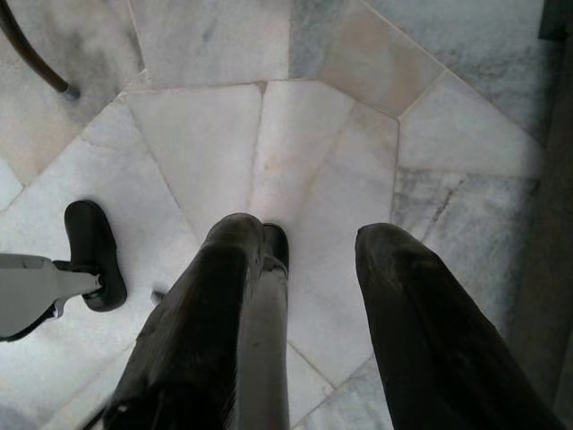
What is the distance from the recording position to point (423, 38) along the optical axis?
610mm

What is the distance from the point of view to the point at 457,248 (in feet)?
2.104

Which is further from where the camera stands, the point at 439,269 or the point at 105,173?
the point at 105,173

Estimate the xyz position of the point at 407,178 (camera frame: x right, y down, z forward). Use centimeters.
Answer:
(21.8, -5.8, 63.1)

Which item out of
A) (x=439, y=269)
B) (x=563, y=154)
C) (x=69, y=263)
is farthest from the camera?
(x=69, y=263)

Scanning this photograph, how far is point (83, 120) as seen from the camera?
623 mm

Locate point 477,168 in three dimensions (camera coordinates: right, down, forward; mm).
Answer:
(342, -76, 629)

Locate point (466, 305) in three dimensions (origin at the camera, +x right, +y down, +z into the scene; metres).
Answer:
(0.035, 0.018, 0.068)

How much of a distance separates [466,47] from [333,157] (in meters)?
0.295

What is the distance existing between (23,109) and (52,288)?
1.131 feet

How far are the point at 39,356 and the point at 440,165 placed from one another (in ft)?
2.671

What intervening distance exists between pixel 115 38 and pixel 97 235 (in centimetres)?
33.8

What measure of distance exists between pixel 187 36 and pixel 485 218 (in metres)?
0.608

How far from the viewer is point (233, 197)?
63.4cm

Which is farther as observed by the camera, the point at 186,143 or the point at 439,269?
the point at 186,143

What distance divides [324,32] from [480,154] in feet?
1.129

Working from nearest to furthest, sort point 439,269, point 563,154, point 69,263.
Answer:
1. point 439,269
2. point 563,154
3. point 69,263

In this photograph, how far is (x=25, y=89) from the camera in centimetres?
61.7

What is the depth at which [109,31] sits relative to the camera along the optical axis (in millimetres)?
606

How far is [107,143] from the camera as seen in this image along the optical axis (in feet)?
2.065

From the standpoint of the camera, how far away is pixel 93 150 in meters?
0.631

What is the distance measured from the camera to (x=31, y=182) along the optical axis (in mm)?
639
